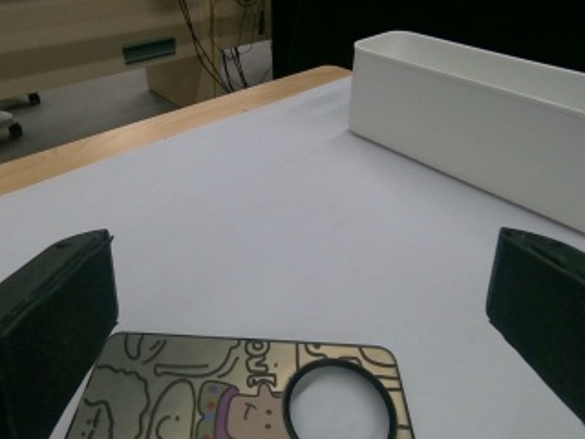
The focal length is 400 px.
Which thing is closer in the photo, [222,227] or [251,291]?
[251,291]

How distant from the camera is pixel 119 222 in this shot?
31.2 centimetres

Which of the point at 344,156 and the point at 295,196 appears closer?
the point at 295,196

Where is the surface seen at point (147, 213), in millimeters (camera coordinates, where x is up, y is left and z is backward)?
(5, 122, -323)

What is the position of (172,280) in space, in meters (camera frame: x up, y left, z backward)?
(-0.042, 0.083, -0.269)

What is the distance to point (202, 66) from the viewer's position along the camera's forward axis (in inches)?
64.76

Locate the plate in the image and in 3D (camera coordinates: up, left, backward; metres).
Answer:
[238,388], at (-0.087, 0.028, -0.201)

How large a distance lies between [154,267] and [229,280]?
0.182 ft

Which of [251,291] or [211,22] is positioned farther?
[211,22]

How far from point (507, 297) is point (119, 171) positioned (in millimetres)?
358

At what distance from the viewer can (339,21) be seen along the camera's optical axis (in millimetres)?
1224

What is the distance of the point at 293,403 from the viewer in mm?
210

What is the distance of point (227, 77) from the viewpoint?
5.817ft

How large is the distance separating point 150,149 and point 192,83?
148.5 centimetres

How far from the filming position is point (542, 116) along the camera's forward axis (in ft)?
1.03

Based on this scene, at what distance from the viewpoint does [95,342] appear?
0.252 feet

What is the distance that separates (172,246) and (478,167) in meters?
0.28

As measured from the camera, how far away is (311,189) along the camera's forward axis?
1.202ft
